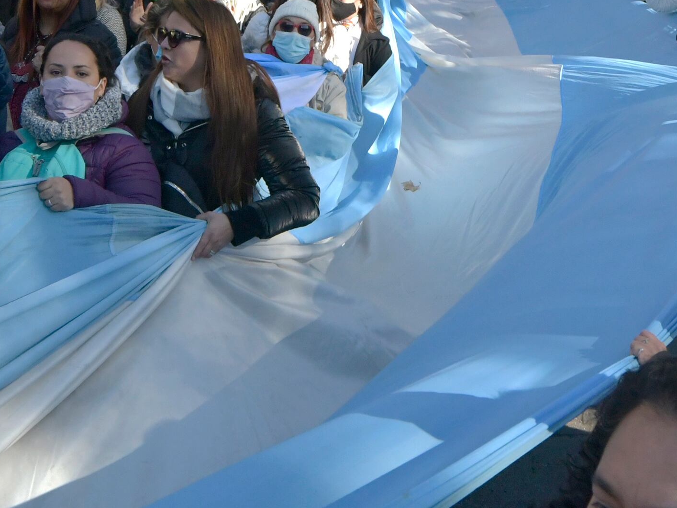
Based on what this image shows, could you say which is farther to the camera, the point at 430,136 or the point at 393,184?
the point at 430,136

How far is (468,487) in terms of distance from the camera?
2590 mm

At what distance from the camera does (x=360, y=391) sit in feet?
11.5

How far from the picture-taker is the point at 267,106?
13.5ft

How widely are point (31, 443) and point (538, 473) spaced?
2.07 meters

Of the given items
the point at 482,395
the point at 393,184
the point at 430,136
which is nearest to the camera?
the point at 482,395

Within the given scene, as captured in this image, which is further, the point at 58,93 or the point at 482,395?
the point at 58,93

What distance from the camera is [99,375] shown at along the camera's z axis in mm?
3097

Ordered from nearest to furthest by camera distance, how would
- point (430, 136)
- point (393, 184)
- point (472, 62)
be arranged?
point (393, 184)
point (430, 136)
point (472, 62)

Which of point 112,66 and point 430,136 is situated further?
point 430,136

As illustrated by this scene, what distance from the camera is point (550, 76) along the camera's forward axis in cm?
754

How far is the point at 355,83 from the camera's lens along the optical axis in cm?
666

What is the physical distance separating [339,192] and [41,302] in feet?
7.44

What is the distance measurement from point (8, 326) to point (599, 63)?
5.44m

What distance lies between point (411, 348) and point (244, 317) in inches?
23.8

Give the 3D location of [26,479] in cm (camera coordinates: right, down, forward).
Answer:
(-76, 55, 284)

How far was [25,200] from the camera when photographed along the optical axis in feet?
10.5

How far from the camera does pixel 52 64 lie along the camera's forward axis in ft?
12.3

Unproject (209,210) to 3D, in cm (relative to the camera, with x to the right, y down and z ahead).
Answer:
(-44, -15, 395)

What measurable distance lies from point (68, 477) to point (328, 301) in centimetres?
128

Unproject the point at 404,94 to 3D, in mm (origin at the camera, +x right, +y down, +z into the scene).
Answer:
(446, -1085, 7684)

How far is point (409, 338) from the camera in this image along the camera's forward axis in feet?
13.3

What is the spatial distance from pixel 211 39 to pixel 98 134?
1.67 ft
